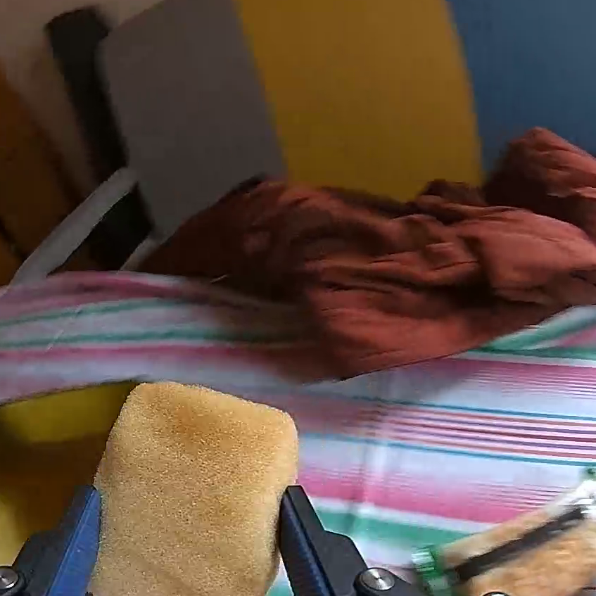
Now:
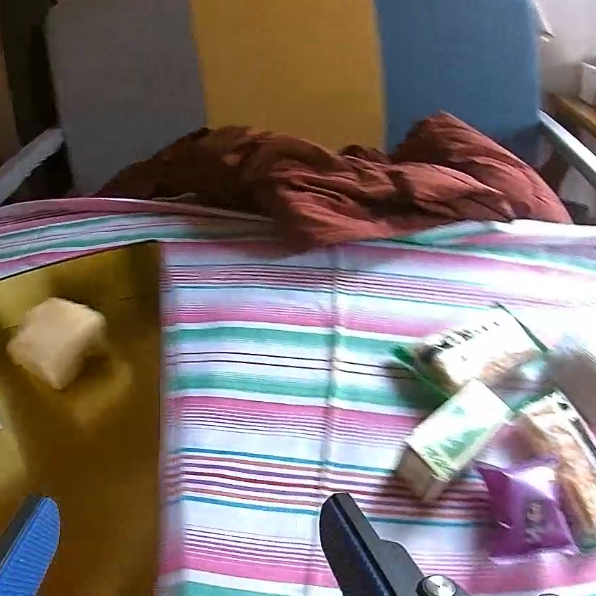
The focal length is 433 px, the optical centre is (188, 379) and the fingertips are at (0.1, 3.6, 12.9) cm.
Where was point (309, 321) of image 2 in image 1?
[330, 491]
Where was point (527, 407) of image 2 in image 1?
out of view
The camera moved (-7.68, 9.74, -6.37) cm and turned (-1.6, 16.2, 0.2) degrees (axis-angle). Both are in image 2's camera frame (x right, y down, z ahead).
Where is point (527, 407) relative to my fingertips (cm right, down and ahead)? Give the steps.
In image 1: out of view, so can't triangulate
Depth ≈ 21.0 cm
Right of the camera ≈ 21.3 cm
Down from the camera ≈ 1.8 cm
Offset = (right, down, depth) - fingertips = (21.3, 1.8, 21.0) - (0.1, 3.6, 12.9) = (21.2, -1.8, 8.1) cm
Between the fingers? no
